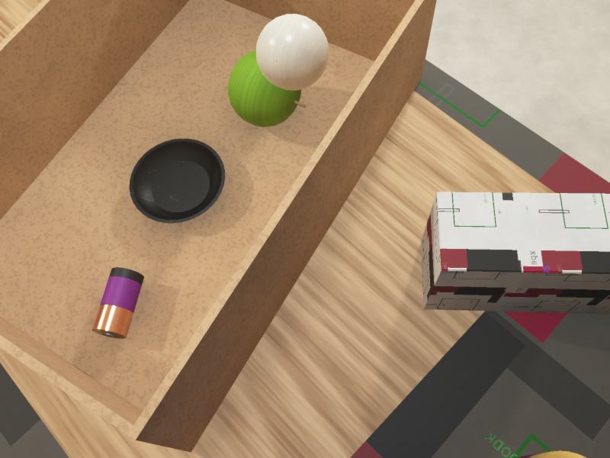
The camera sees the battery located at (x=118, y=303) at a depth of 43 centimetres.
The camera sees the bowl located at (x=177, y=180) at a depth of 49 centimetres.
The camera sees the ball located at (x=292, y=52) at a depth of 41 centimetres.
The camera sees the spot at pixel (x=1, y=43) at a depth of 42 centimetres.
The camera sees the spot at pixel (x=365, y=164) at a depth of 49 centimetres.
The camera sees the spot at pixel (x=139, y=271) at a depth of 46 centimetres.
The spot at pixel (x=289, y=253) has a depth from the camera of 40 centimetres.
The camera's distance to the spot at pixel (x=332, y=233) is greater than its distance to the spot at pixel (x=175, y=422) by 13 centimetres.
